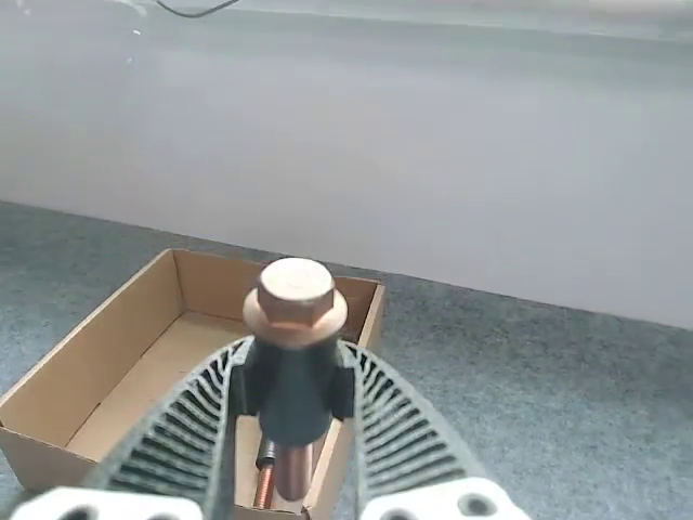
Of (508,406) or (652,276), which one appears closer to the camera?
(508,406)

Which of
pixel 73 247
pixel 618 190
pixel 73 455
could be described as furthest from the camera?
pixel 73 247

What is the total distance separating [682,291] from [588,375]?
0.118 metres

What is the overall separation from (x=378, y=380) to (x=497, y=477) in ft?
0.831

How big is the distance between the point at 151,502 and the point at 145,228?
1.770 ft

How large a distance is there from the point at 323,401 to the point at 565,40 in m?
0.337

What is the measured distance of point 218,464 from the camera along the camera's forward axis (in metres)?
0.083

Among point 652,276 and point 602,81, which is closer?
point 602,81

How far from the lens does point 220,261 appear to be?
41.7 centimetres

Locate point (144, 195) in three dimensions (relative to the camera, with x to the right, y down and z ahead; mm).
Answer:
(-213, -61, 542)

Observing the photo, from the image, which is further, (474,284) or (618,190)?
(474,284)

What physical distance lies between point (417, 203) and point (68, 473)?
329 mm

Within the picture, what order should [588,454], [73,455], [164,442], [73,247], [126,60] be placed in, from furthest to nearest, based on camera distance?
[73,247]
[126,60]
[588,454]
[73,455]
[164,442]

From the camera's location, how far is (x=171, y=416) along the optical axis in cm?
9.2

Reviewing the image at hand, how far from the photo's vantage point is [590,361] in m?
0.401

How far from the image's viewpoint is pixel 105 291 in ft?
1.533

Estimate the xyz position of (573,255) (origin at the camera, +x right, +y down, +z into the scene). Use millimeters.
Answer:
(204, 4, 432)

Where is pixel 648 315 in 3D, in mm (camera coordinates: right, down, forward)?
(275, 58, 441)

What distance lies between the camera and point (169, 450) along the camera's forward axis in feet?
0.279

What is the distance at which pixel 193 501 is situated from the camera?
7.6 centimetres

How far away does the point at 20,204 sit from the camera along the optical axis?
62.3cm

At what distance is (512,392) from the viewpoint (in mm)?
370

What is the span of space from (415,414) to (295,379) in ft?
0.088
